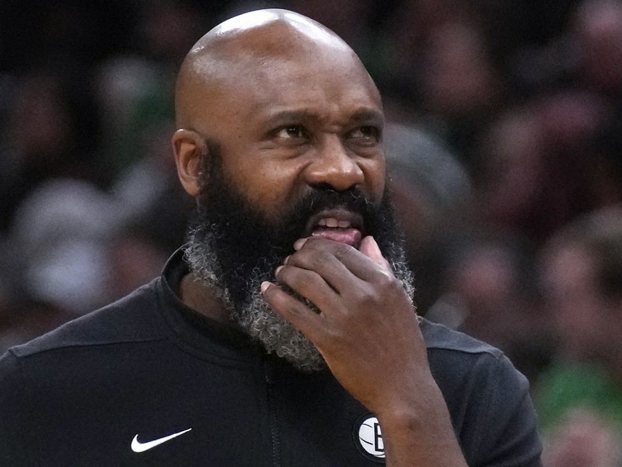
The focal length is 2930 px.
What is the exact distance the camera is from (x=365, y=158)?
537cm

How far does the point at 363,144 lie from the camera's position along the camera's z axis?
17.7 ft

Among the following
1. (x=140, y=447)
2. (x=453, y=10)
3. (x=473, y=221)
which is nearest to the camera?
(x=140, y=447)

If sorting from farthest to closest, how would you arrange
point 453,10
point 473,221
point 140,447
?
1. point 453,10
2. point 473,221
3. point 140,447

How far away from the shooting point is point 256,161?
532 cm

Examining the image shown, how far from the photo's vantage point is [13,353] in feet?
17.7

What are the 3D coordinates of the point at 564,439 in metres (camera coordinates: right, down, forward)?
(0.79, 0.64, 9.12)

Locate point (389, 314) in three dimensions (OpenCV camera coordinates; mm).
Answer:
(131, 137, 4913)

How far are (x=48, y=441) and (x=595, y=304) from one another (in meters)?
4.64

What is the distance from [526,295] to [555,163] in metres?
1.33

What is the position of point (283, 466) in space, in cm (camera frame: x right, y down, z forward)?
(-5, 41, 519)

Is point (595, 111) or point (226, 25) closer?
point (226, 25)

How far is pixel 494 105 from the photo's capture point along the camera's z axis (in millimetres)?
15299

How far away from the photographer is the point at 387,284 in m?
4.93

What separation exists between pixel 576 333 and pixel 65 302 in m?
4.20

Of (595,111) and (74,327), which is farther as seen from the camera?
(595,111)

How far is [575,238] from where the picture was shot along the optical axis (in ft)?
33.1

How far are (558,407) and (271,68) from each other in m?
4.95

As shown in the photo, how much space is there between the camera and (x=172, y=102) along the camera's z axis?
55.7 feet

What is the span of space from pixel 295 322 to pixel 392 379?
0.69 feet

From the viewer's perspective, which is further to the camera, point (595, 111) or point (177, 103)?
point (595, 111)

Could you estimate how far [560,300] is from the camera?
401 inches

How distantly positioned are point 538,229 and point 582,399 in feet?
12.5
